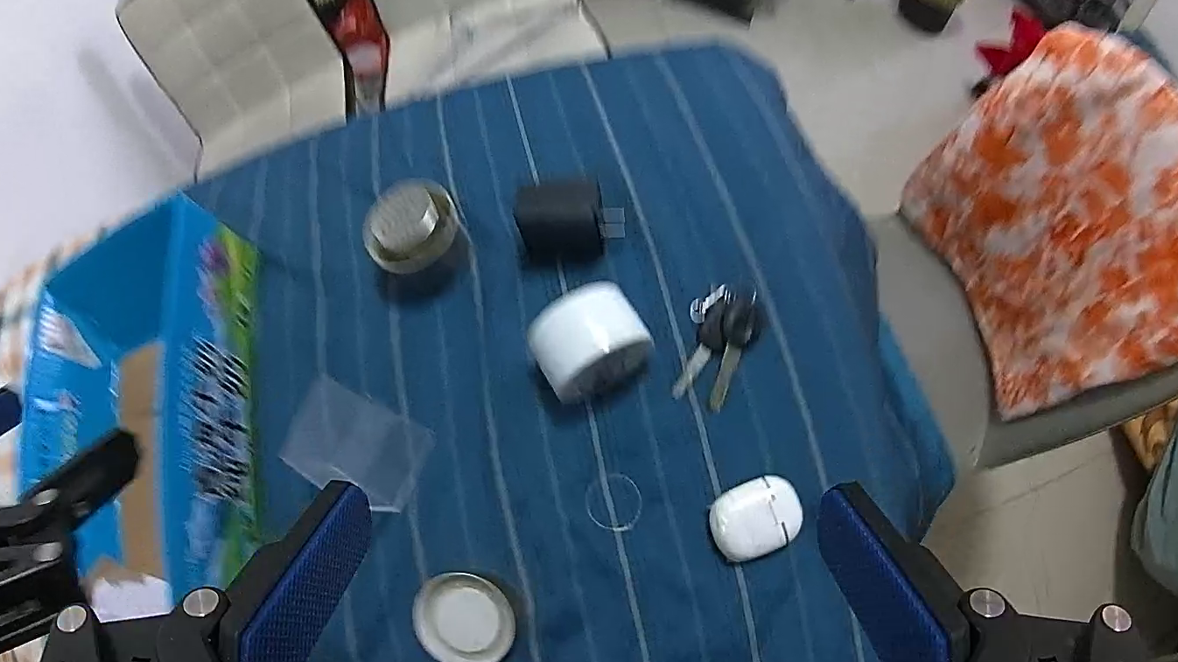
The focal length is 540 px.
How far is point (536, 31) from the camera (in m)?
0.90
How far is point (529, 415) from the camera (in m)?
0.35
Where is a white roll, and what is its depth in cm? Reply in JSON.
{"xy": [591, 341], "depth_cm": 30.7}
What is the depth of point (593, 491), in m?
0.33
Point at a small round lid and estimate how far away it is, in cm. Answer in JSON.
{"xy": [466, 620], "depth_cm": 29.3}
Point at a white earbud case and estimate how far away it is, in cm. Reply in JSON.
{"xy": [753, 515], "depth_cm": 29.6}
